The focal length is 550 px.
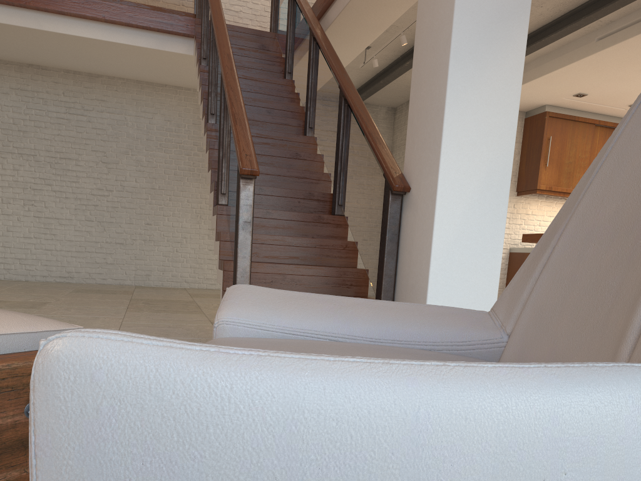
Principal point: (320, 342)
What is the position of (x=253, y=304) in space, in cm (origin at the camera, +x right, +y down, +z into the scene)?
(-15, -9, 127)

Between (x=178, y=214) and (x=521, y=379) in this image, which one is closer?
(x=521, y=379)

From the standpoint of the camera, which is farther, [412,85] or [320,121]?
[320,121]

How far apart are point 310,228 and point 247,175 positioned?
1.20 m

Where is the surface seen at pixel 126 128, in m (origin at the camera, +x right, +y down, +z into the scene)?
(-2.73, -3.00, 7.67)

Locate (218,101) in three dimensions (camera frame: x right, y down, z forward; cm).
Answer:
(-80, -191, 431)

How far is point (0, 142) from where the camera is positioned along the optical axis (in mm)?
7264

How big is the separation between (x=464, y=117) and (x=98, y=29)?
5.19 meters

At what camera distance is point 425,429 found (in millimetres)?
447

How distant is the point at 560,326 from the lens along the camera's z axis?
961mm

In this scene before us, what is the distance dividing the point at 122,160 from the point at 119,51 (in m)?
1.56

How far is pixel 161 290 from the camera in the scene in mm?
7569

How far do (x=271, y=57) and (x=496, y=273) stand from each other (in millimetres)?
4481

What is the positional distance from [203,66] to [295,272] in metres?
3.19

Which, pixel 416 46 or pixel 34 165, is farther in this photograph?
pixel 34 165

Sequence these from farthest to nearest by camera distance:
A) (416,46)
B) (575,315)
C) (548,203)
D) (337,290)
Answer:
(548,203), (337,290), (416,46), (575,315)

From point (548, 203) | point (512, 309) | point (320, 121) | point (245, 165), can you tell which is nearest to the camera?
point (512, 309)

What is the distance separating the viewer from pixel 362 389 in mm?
440

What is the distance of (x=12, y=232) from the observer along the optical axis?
748 centimetres

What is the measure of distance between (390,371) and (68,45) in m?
7.56

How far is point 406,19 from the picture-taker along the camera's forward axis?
5546mm

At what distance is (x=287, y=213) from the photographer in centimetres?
403

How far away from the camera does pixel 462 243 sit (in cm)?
299
